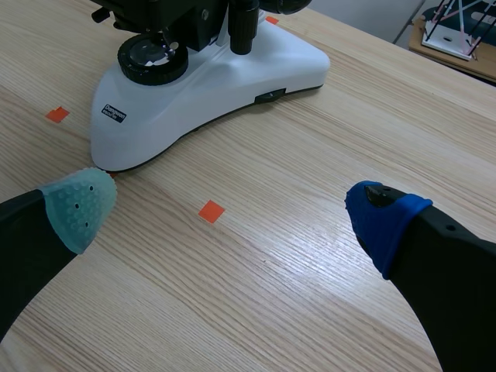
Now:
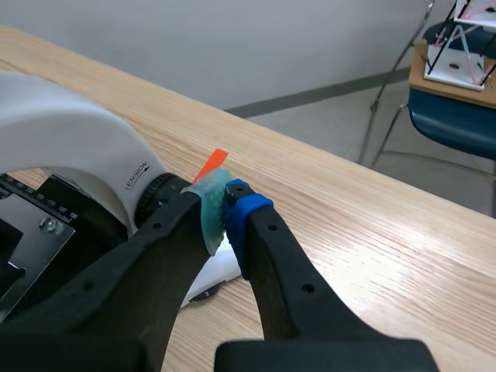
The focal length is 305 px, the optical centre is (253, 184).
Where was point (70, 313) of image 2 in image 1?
on the gripper
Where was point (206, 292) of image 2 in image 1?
[270, 94]
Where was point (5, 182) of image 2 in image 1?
out of view
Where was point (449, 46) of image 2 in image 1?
[442, 24]
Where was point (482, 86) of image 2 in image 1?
[470, 56]
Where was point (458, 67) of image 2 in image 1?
[450, 40]
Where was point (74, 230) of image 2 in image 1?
out of view
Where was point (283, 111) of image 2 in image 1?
hidden
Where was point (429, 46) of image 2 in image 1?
[427, 22]
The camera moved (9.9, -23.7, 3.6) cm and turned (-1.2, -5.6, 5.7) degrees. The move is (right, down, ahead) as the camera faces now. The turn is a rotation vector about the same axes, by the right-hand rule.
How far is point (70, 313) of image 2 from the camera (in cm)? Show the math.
In image 1: it moves with the camera, so can't triangulate
Depth ≈ 5.8 cm
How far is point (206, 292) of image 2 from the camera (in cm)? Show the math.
In image 1: (270, 94)
Lens distortion: small
Corrected for the turn = (270, 94) rotated by (1.2, 5.6, -5.7) degrees = (291, 83)
Parallax in y = 83 - 292 = -209 px
Pixels from centre = 83 - 184 = -101 px
Depth = (focal length × move down - pixels from centre × move ahead) / parallax = (305 × (-23.7) - (-101) × 3.6) / (-209) = (-7228.5 - (-363.6)) / (-209) = -6864.9 / (-209) = 32.8 cm
